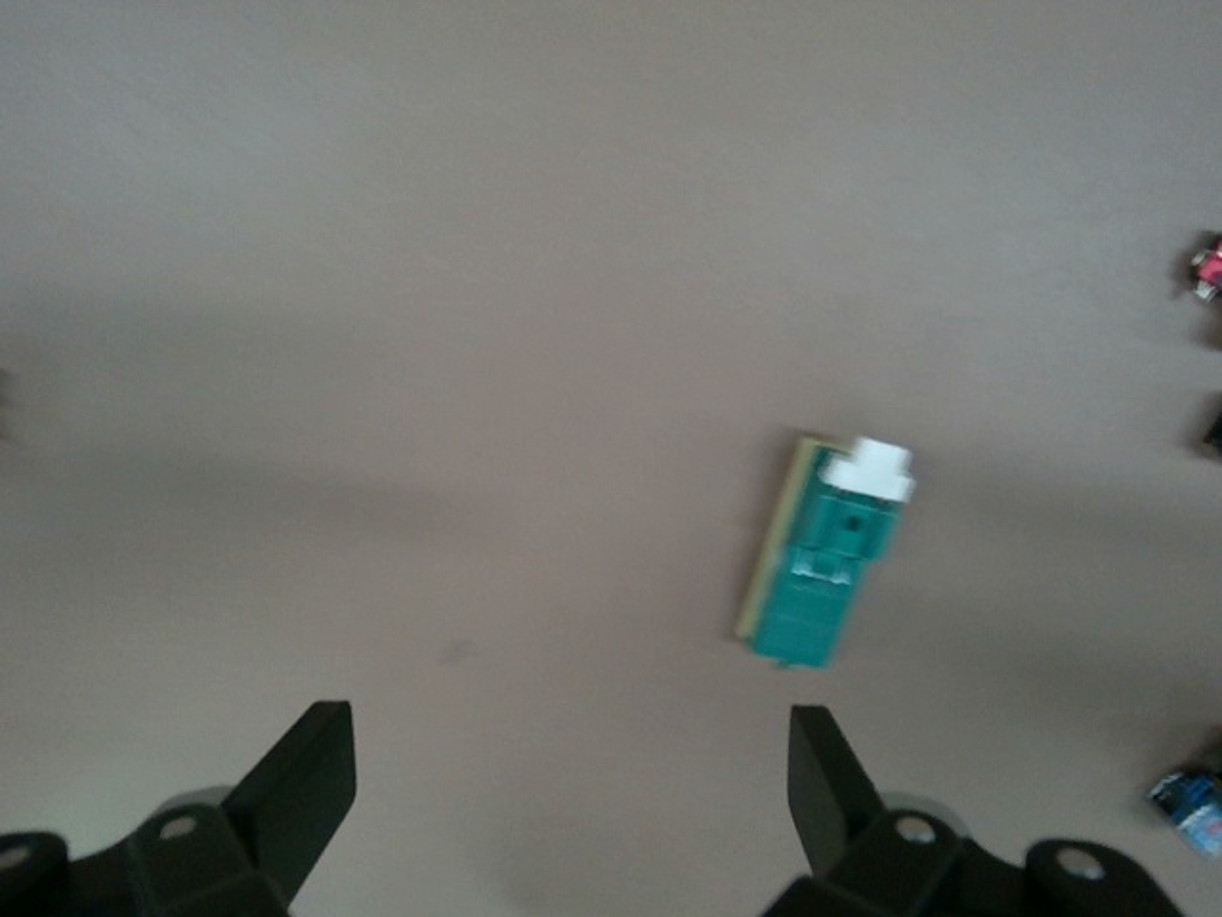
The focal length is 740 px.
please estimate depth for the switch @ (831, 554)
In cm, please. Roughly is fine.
37cm.
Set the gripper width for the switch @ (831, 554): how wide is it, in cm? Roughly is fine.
6cm.
